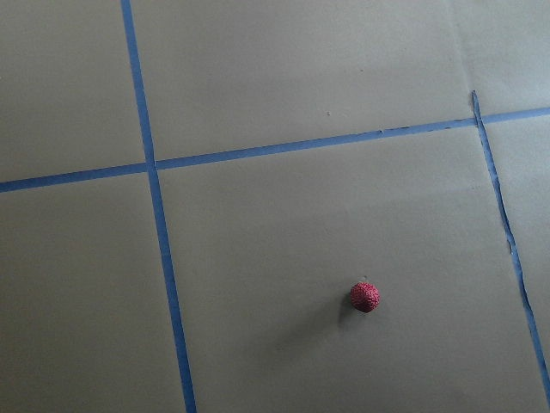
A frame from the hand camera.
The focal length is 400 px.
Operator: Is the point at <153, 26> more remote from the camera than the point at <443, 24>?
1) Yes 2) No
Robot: 2
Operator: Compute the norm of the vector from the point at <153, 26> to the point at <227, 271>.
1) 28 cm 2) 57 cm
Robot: 1
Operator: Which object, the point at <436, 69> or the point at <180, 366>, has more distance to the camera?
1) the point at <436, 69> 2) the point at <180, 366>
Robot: 1
